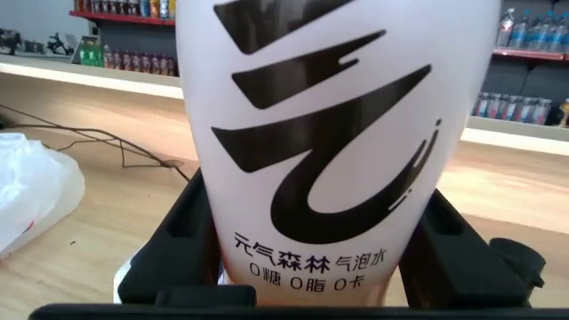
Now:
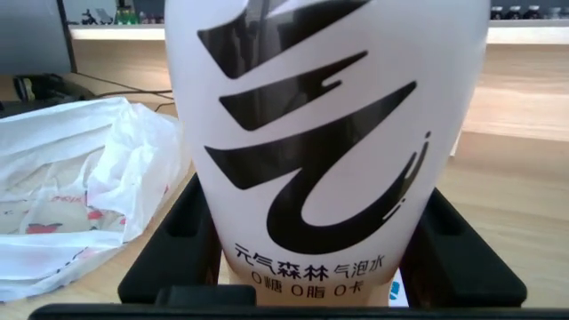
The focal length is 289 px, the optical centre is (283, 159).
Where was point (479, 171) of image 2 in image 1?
hidden
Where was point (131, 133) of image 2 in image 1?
[15, 169]
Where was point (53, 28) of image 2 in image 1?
out of view
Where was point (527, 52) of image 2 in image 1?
hidden
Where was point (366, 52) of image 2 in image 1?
moved
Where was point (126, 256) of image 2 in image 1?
out of view
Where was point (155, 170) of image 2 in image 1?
[17, 207]
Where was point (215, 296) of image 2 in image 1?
on the gripper
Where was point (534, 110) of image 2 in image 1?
hidden
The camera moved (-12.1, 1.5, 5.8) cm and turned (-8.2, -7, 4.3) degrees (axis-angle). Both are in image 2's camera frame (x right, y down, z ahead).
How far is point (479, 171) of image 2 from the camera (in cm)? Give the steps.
Match in image 1: hidden, so can't triangulate
Depth ≈ 40.4 cm
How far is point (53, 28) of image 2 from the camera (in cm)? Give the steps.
Match in image 1: out of view, so can't triangulate
Depth ≈ 53.9 cm
